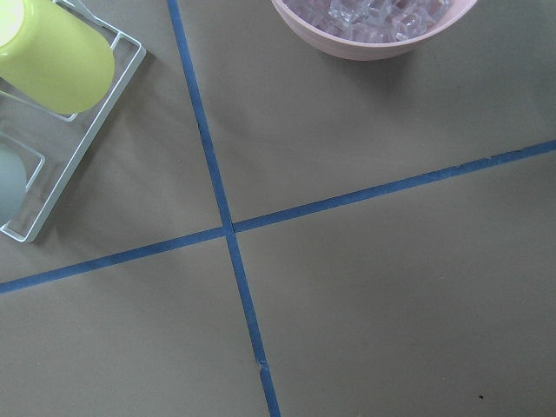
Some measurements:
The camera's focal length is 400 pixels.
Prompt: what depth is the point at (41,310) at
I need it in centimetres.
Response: Approximately 39.2 cm.

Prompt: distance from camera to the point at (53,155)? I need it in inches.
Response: Roughly 15.7 in.

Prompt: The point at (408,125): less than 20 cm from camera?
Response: Nope.

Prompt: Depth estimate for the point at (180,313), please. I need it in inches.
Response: Depth: 15.4 in.

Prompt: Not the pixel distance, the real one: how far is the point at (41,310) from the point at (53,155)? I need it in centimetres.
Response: approx 15.3 cm

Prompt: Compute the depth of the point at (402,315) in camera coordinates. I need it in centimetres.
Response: About 38.7 cm.

